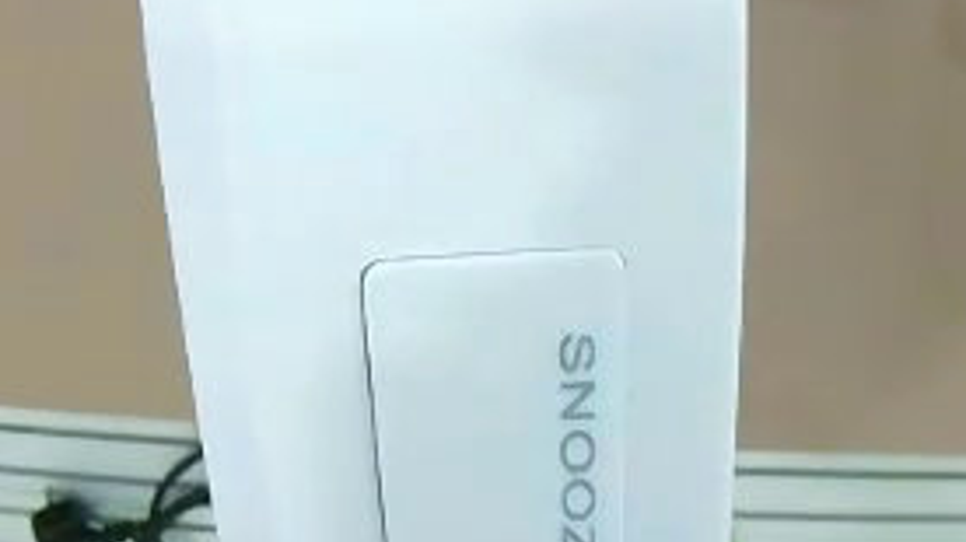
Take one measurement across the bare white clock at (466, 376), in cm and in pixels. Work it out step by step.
Real span: about 4.3 cm
Edge pixels: (189, 384), (735, 370)
Span in the image = sqrt((735 - 189)^2 + (384 - 370)^2) = 546 px
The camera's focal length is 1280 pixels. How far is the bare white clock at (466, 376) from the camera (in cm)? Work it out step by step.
Depth = focal length * real span / span in the image = 1280 * 4.3 / 546 = 10.1 cm
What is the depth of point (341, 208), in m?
0.092
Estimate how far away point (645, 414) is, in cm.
10.0
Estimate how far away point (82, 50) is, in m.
0.563
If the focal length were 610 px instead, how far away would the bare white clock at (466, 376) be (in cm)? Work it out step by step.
Depth = focal length * real span / span in the image = 610 * 4.3 / 546 = 4.8 cm
